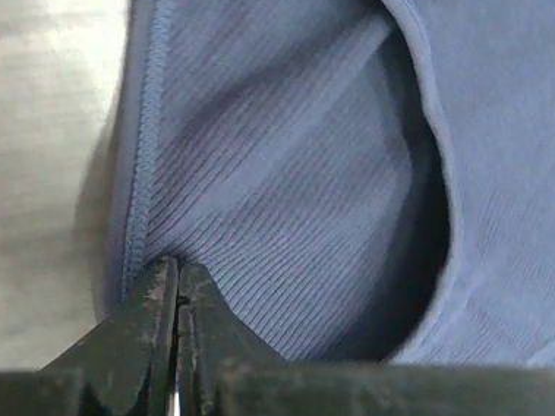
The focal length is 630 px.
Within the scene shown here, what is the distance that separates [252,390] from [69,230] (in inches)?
4.38

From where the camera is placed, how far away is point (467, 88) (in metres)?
0.178

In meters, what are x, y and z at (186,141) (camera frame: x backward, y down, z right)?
(-0.143, -0.015, -0.021)

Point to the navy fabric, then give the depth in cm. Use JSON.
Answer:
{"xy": [516, 63], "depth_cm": 18.3}

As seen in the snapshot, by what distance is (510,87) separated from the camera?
0.184 meters

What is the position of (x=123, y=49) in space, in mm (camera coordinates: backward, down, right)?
(-131, -34, -33)

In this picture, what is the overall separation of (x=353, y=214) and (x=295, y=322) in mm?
32

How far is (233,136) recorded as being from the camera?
147mm

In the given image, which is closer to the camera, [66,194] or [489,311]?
[66,194]

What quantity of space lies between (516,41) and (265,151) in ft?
0.262

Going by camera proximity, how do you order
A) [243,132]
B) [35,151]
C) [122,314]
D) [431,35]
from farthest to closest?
[431,35] → [243,132] → [35,151] → [122,314]

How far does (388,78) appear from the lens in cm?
16.7

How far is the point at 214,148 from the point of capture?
0.146 m

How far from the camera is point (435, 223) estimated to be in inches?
7.28

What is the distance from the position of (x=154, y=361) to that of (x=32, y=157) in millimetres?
64

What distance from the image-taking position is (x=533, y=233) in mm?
203

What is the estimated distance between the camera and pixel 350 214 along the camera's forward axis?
16.9 centimetres

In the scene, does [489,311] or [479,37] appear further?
[489,311]
